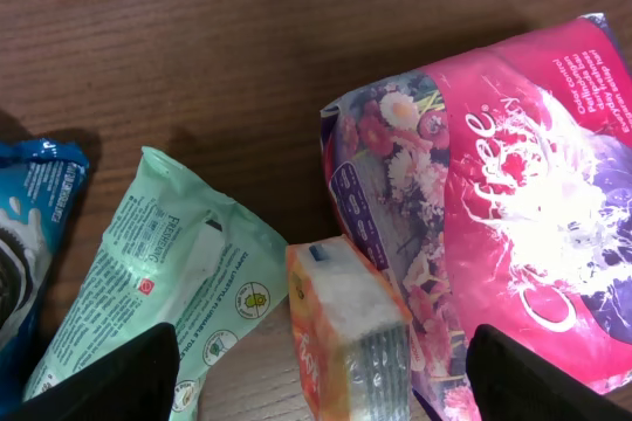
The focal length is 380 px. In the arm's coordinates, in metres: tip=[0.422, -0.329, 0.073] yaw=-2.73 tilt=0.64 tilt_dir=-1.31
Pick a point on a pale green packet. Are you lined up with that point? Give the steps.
Pale green packet: at (186, 270)
Spot straight below the gripper: (317, 345)
Gap right in the image ≈ -0.043 m
Gap up in the image ≈ 0.018 m
Image right, in the arm's axes = (cos(yaw), sin(yaw)) = (cos(-2.73), sin(-2.73)) = (-0.916, -0.400)
Image up, in the arm's axes = (-sin(yaw), cos(yaw)) = (0.400, -0.916)
Move = gap right × image right + gap up × image up = -0.043 × (-0.916, -0.400) + 0.018 × (0.400, -0.916) = (0.047, 0.001) m
New position = tip + move = (0.422, -0.329) + (0.047, 0.001) = (0.469, -0.328) m
Length of the move = √(0.047² + 0.001²) = 0.047 m
Lined up (within 0.02 m)? 0.047 ≥ 0.02, so no
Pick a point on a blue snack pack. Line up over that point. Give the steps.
Blue snack pack: at (12, 185)
Spot straight below the gripper: (317, 345)
Gap right in the image ≈ -0.110 m
Gap up in the image ≈ 0.049 m
Image right, in the arm's axes = (cos(yaw), sin(yaw)) = (cos(-2.73), sin(-2.73)) = (-0.916, -0.400)
Image up, in the arm's axes = (-sin(yaw), cos(yaw)) = (0.400, -0.916)
Move = gap right × image right + gap up × image up = -0.110 × (-0.916, -0.400) + 0.049 × (0.400, -0.916) = (0.120, -0.001) m
New position = tip + move = (0.422, -0.329) + (0.120, -0.001) = (0.542, -0.330) m
Length of the move = √(0.120² + (-0.001)²) = 0.120 m
Lined up to begin with (within 0.02 m)? 0.120 ≥ 0.02, so no
